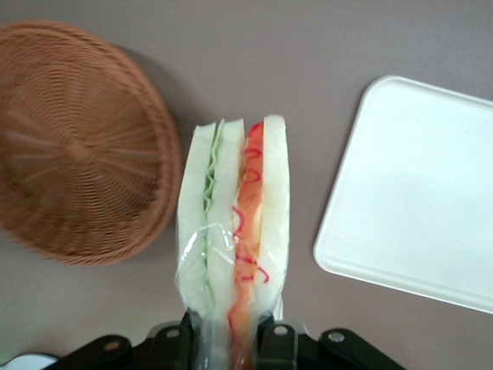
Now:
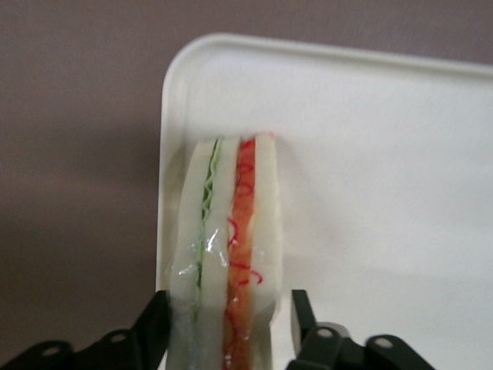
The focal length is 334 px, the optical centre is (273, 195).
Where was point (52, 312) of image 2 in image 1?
hidden
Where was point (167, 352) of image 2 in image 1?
on the gripper
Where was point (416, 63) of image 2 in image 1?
[486, 102]
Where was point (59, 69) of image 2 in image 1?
[307, 77]
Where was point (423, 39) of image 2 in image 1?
[492, 91]
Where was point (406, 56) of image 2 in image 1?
[482, 97]
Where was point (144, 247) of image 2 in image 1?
[325, 174]
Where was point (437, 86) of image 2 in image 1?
out of view
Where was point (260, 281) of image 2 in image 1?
moved
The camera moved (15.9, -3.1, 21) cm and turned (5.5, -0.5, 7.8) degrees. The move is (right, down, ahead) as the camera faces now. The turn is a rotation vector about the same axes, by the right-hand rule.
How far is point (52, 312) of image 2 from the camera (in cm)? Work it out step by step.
Same point in image 1: hidden, so can't triangulate
Estimated depth ≈ 24.4 cm
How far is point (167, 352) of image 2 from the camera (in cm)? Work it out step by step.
Same point in image 1: it moves with the camera, so can't triangulate
Estimated depth ≈ 14.5 cm
